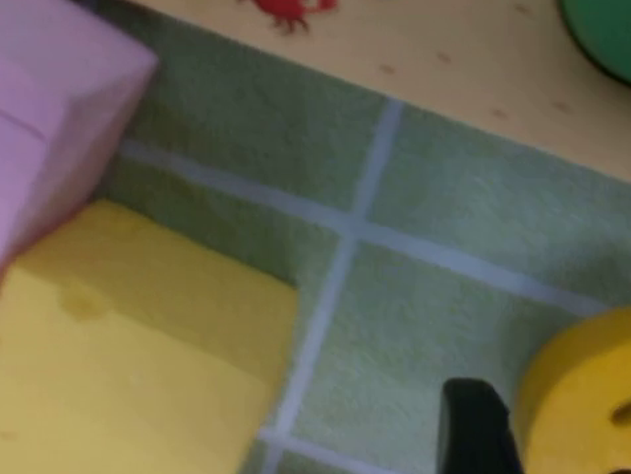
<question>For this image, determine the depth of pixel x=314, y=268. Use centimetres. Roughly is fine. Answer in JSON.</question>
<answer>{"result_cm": 13}</answer>
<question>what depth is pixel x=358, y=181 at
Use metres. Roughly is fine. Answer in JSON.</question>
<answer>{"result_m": 0.13}</answer>
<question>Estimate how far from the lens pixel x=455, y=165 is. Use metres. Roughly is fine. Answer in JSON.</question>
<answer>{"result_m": 0.13}</answer>
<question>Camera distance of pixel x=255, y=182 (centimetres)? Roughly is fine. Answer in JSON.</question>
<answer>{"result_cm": 13}</answer>
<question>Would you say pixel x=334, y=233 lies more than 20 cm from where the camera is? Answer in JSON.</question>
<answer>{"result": false}</answer>
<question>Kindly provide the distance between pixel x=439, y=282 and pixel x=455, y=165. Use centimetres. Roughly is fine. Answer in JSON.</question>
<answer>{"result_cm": 2}</answer>
